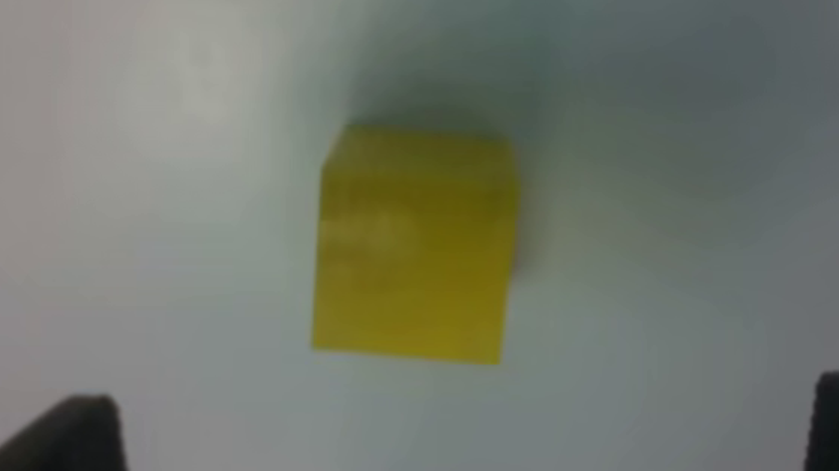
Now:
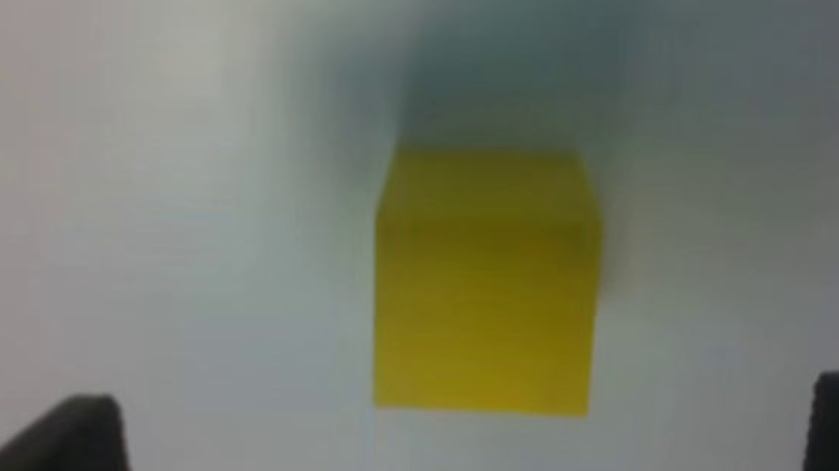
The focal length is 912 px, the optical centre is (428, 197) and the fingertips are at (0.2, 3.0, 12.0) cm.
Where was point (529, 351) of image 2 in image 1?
[450, 302]
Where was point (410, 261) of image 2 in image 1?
[350, 215]
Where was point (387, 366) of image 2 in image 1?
[326, 310]
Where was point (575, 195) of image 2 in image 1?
[496, 169]
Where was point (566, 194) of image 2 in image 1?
[489, 167]
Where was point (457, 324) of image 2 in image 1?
[388, 275]
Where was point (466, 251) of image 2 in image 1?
[399, 208]
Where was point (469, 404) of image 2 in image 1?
[396, 348]
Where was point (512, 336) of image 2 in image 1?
[436, 288]
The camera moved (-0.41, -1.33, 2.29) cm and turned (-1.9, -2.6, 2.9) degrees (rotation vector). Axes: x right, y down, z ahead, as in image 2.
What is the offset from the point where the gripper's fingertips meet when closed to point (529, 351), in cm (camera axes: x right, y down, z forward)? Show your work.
Same point in image 1: (450, 302)
Lens distortion: small
Corrected for the turn = (450, 302) rotated by (1.9, 2.6, -2.9) degrees = (496, 269)
Parallax in y = 269 - 351 = -82 px
Pixels from centre = 269 - 197 = 72 px
Depth = (focal length * move down - pixels from centre * move ahead) / parallax = (912 * (-1.33) - 72 * 2.29) / (-82) = (-1212.96 - 164.88) / (-82) = -1377.84 / (-82) = 16.8 cm
Right of the camera = (x - centre x) * depth / focal length = (529 - 428) * 16.8 / 912 = 1.9 cm
Down from the camera = (y - centre y) * depth / focal length = (351 - 197) * 16.8 / 912 = 2.8 cm
From the fingertips = (right, down, depth) - fingertips = (1.9, 2.8, 16.8) - (0.2, 3.0, 12.0) = (1.7, -0.2, 4.8) cm
Between the fingers? no
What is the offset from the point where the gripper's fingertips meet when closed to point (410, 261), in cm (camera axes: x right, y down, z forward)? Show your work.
Same point in image 1: (350, 215)
Lens distortion: small
Corrected for the turn = (350, 215) rotated by (1.9, 2.6, -2.9) degrees = (392, 188)
Parallax in y = 188 - 261 = -73 px
Pixels from centre = 188 - 197 = -9 px
Depth = (focal length * move down - pixels from centre * move ahead) / parallax = (912 * (-1.33) - (-9) * 2.29) / (-73) = (-1212.96 - (-20.61)) / (-73) = -1192.35 / (-73) = 16.3 cm
Right of the camera = (x - centre x) * depth / focal length = (410 - 428) * 16.3 / 912 = -0.3 cm
Down from the camera = (y - centre y) * depth / focal length = (261 - 197) * 16.3 / 912 = 1.1 cm
From the fingertips = (right, down, depth) - fingertips = (-0.3, 1.1, 16.3) - (0.2, 3.0, 12.0) = (-0.5, -1.9, 4.3) cm
Between the fingers? no
